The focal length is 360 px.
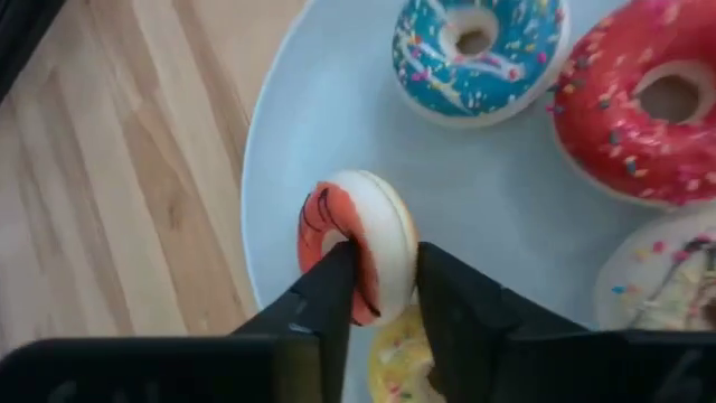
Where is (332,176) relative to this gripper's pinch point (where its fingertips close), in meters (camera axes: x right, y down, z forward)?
(-0.018, -0.026, 0.002)

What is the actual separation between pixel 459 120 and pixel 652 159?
46 millimetres

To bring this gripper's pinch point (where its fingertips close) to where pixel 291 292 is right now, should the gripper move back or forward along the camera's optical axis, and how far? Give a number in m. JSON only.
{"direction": "back", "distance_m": 0.035}

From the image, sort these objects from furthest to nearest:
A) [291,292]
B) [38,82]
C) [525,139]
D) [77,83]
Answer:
[38,82], [77,83], [525,139], [291,292]

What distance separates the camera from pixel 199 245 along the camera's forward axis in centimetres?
18.1

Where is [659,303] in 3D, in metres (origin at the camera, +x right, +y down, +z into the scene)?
(0.068, 0.023, 0.081)

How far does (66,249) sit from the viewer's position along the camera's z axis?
24.6 centimetres

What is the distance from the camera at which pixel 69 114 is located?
24.4 cm

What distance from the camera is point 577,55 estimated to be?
8.7 cm

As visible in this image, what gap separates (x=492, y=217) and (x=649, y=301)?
0.043m

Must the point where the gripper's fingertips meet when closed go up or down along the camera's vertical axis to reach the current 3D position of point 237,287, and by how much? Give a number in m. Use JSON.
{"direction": "down", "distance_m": 0.021}

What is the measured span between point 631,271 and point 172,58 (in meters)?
0.215

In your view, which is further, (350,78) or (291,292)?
(350,78)

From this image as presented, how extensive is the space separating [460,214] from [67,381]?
10.4cm

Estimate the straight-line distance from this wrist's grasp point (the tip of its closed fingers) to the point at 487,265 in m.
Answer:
0.030

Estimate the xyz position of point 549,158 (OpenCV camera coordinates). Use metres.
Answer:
(0.056, -0.013, 0.106)

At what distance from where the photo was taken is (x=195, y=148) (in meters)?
0.183

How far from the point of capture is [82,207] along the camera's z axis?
0.237m

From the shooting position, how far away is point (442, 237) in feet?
0.395

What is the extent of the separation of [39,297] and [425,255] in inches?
12.04

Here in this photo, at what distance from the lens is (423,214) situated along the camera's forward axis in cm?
12.4

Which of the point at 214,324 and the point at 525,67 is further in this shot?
the point at 214,324

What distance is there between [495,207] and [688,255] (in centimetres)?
4.6

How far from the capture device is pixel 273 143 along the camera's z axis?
13.9 cm

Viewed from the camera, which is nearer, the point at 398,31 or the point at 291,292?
the point at 291,292

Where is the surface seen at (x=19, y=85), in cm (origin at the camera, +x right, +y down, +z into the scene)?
(-26.1, -9.0, 28.0)

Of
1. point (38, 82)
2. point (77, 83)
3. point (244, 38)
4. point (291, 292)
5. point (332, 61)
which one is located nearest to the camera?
point (291, 292)
